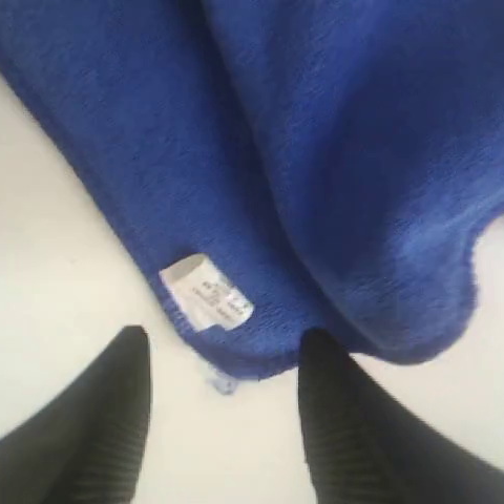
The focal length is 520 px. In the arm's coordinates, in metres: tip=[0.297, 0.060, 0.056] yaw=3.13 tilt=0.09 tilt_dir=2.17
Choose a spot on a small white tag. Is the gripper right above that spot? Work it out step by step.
Small white tag: pixel (206, 297)
Where the gripper would land: (212, 273)
Error right in the picture ≈ -0.002 m
Error up in the picture ≈ -0.008 m
Picture right, in the arm's axes = (cos(yaw), sin(yaw)) = (cos(3.13), sin(3.13)) = (-1.000, 0.012)
Picture up, in the arm's axes = (-sin(yaw), cos(yaw)) = (-0.012, -1.000)
Move = error right × picture right + error up × picture up = -0.002 × (-1.000, 0.012) + (-0.008) × (-0.012, -1.000) = (0.002, 0.008) m
Goal = tip + move = (0.297, 0.060) + (0.002, 0.008) = (0.299, 0.068) m
Length of the move = √(0.002² + 0.008²) = 0.008 m
Lined up (within 0.02 m)? 0.008 < 0.02, so yes
